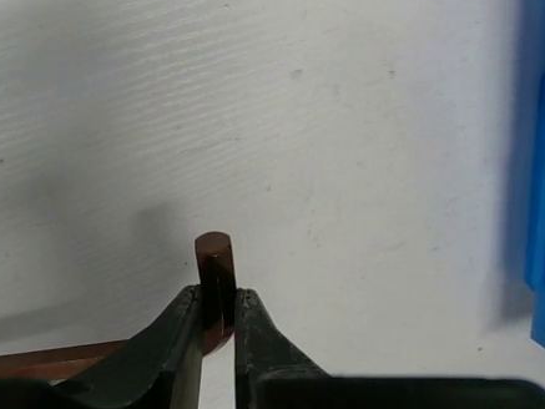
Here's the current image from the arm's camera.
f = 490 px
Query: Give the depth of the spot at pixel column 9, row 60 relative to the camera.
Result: approximately 140 mm
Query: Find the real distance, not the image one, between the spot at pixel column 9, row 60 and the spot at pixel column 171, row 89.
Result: approximately 49 mm
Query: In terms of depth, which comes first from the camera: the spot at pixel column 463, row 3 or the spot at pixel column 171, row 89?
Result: the spot at pixel column 171, row 89
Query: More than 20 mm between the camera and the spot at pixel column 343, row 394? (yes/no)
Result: yes
